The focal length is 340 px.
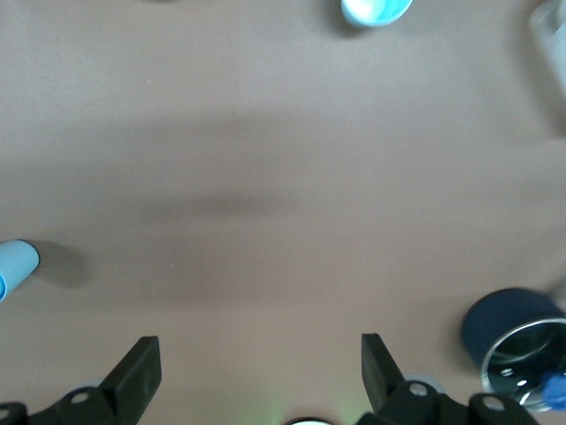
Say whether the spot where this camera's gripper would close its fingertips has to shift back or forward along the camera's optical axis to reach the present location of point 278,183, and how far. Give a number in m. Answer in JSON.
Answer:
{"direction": "forward", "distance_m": 0.345}

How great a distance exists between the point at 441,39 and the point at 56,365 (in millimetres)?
841

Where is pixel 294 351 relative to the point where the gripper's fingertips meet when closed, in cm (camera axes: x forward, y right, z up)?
(45.1, 2.8, -18.9)

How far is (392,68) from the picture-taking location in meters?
0.449

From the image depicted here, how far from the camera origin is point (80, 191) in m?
0.523

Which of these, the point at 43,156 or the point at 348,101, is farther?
the point at 43,156

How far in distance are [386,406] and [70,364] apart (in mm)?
732

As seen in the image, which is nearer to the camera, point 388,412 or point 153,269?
point 388,412

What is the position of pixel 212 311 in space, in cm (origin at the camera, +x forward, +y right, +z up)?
(58.9, -12.5, -16.8)

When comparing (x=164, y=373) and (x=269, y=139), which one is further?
(x=164, y=373)

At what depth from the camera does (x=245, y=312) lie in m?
0.588

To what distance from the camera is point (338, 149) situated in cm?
48.9

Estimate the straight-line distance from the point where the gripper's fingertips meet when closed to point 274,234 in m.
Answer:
0.374

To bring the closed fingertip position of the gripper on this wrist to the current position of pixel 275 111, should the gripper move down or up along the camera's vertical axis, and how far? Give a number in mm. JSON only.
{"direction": "up", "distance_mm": 202}

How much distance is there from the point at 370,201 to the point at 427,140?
0.117m

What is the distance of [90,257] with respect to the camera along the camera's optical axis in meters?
0.562

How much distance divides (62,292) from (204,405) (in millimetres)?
342

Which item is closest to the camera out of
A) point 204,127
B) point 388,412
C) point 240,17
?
point 388,412

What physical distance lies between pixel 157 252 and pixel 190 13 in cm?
35.2

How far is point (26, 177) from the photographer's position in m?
0.517

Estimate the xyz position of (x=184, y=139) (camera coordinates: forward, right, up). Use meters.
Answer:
(0.491, -0.145, 0.107)

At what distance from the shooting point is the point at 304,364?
62.4 centimetres

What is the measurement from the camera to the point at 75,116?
485 mm

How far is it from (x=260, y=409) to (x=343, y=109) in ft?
1.896

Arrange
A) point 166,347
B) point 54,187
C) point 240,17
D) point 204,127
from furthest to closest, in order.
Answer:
point 166,347
point 54,187
point 204,127
point 240,17

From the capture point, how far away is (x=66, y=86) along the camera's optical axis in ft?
1.544

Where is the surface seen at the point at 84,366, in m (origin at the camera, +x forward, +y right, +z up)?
(0.641, -0.380, -0.288)
